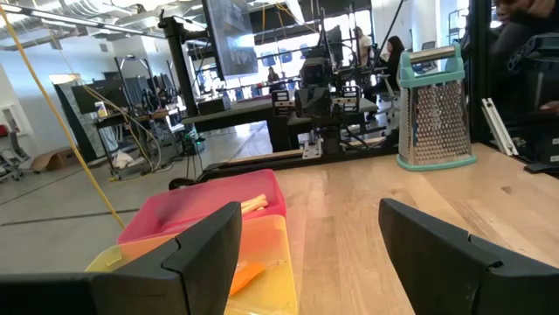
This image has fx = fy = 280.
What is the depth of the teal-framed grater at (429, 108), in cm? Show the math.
Actual size ≈ 24.5 cm
Opposite edges: (422, 51), (437, 169)
Apparent size = √((437 - 422)² + (169 - 51)²) = 119 px
Distance = focal length · actual size / apparent size = 280 · 24.5 / 119 = 57.6 cm
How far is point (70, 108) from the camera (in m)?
4.62
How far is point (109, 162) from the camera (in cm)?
463.5
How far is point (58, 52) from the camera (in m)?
4.72
